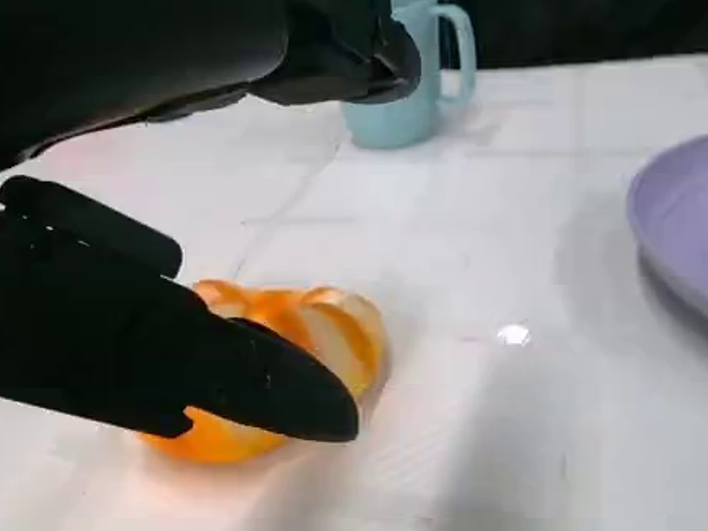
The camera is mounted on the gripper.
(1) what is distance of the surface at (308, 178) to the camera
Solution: 43.7 centimetres
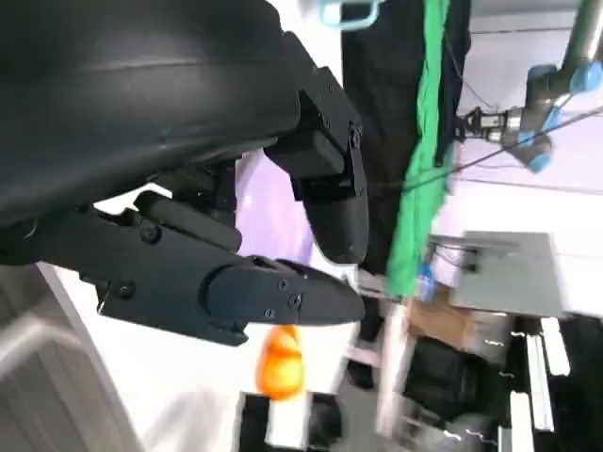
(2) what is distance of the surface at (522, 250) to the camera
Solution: 135.4 centimetres
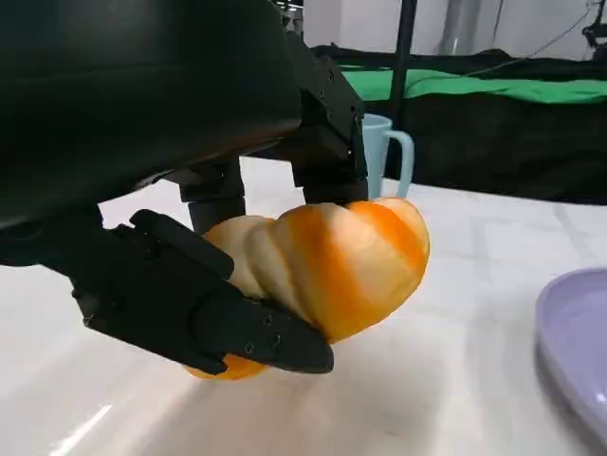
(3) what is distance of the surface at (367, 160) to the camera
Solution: 32.7 centimetres
